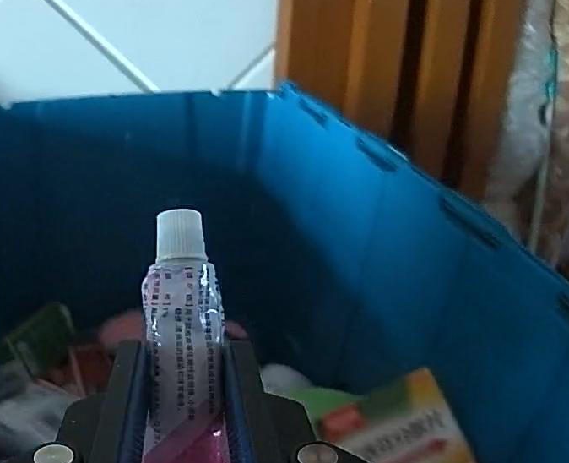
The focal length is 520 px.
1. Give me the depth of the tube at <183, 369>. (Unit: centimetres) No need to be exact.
Roughly 11 cm.
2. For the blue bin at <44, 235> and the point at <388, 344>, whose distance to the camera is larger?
The blue bin at <44, 235> lies farther out.
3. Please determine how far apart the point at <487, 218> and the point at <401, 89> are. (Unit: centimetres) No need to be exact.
64 cm or so.
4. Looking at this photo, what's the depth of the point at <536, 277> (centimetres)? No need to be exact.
I'd estimate 26 cm.
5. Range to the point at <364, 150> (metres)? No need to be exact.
The point at <364, 150> sits about 0.42 m away.
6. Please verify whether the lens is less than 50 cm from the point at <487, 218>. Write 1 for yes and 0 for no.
1
